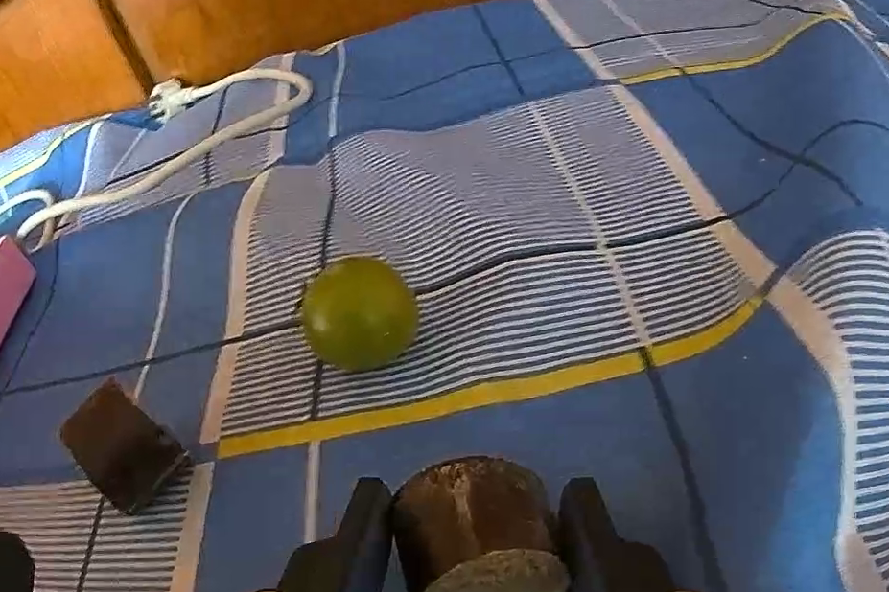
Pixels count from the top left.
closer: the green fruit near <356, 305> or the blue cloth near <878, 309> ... The blue cloth.
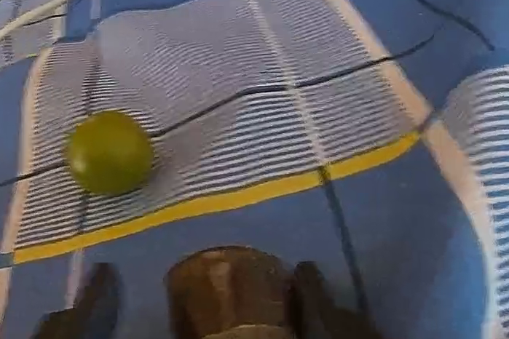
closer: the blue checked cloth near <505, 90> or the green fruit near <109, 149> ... The blue checked cloth.
